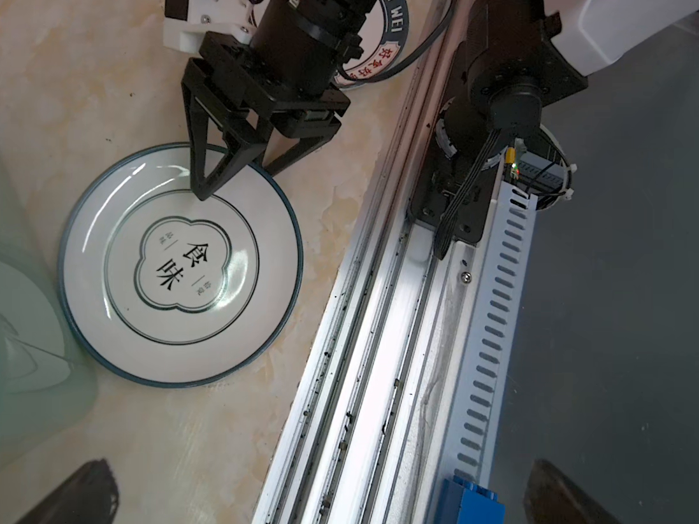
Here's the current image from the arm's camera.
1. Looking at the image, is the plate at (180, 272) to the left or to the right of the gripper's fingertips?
Left.
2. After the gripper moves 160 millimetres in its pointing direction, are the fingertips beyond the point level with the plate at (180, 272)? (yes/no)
No.
